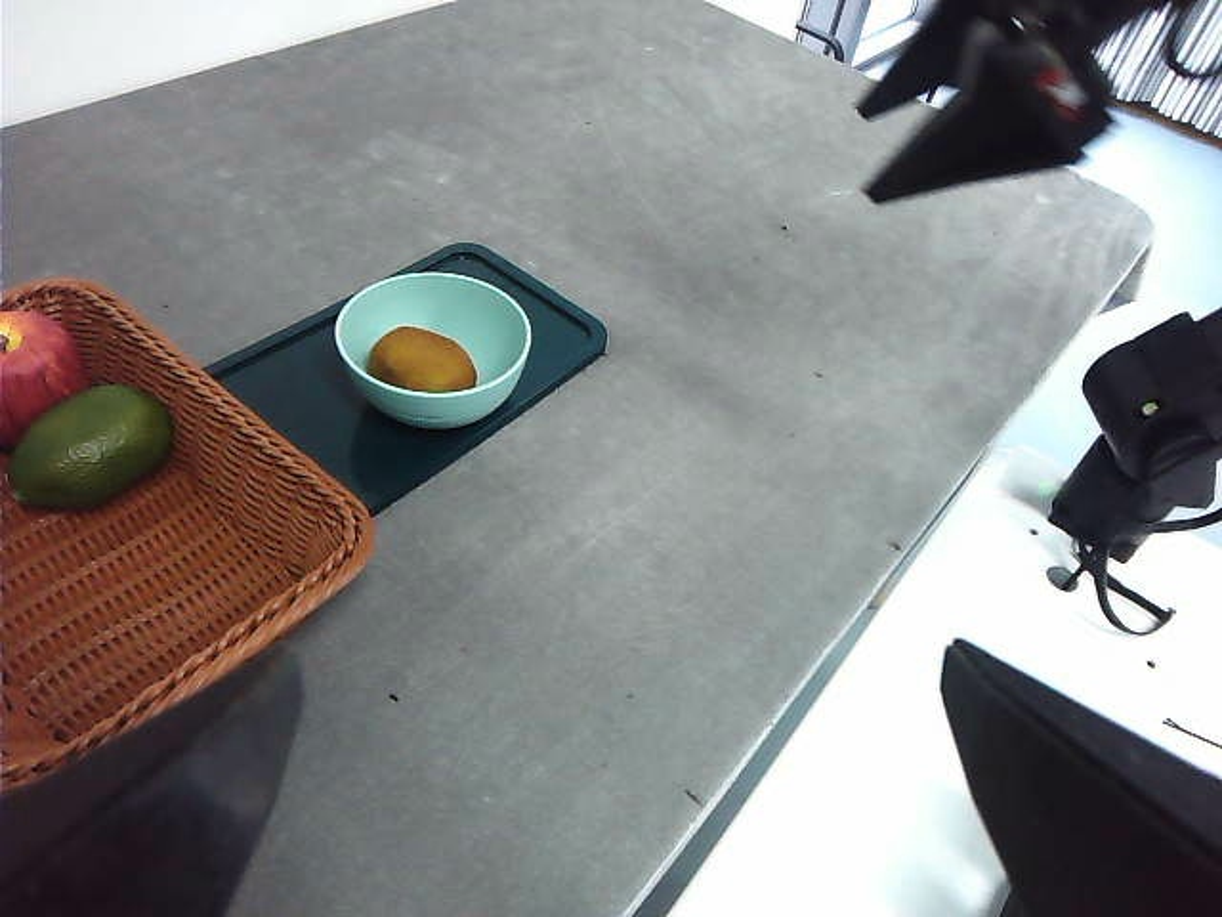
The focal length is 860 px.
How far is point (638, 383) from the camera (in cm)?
63.0
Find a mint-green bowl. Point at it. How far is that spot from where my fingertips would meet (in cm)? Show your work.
Where the fingertips would meet: at (632, 667), depth: about 12.3 cm
Mint-green bowl: at (487, 316), depth: about 59.6 cm
Forward = object depth - fingertip depth = 59.6 - 12.3 = 47.3 cm
Right of the fingertips: about -9.6 cm
Down from the fingertips: about -12.8 cm
Distance = sqrt(forward^2 + right^2 + down^2) = sqrt(47.3^2 + (-9.6)^2 + (-12.8)^2) = 49.9 cm
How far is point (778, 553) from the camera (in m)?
0.54
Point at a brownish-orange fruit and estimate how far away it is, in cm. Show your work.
Position in the image: (424, 360)
Edges: (373, 348), (477, 374)
Size in pixels = sqrt((477 - 373)^2 + (374 - 348)^2) = 107 px
Physical size: about 6.6 cm
Distance from the camera = focal length * physical size / size in pixels = 860 * 6.6 / 107 = 53.0 cm
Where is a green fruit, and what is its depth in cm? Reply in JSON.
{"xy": [86, 444], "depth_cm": 45.2}
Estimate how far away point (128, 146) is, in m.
0.73
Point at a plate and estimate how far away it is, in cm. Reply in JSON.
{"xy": [552, 335], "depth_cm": 64.9}
